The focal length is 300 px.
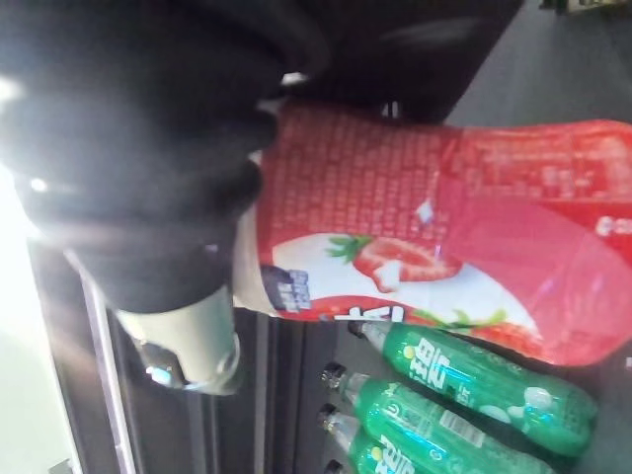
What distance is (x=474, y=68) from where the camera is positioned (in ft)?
0.22

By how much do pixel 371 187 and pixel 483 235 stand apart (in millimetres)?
26

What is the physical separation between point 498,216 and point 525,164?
0.01 meters

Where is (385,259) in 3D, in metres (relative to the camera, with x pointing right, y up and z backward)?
(0.018, -0.002, -0.070)

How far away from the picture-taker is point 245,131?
0.05 metres

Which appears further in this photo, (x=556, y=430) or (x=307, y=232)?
(x=556, y=430)

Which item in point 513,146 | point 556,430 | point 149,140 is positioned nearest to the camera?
point 149,140

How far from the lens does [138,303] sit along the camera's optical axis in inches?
2.45

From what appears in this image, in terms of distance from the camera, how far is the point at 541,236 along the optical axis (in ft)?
0.21

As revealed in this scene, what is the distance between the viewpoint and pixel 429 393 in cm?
30.9

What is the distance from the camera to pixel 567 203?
2.41 inches

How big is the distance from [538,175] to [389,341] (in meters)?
0.29

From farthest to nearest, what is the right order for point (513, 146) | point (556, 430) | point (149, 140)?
point (556, 430), point (513, 146), point (149, 140)

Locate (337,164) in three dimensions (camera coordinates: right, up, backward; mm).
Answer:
(7, 20, -70)

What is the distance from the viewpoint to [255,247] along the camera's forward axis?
7.2 centimetres

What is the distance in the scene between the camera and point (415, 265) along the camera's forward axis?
0.07 meters

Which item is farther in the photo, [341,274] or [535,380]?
[535,380]

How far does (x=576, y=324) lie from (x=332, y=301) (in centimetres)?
5.3

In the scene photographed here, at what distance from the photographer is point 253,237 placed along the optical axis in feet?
0.23

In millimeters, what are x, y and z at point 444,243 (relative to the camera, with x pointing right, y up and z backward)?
(31, 1, -67)

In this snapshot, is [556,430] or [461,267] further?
[556,430]

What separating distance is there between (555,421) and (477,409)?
0.06 meters
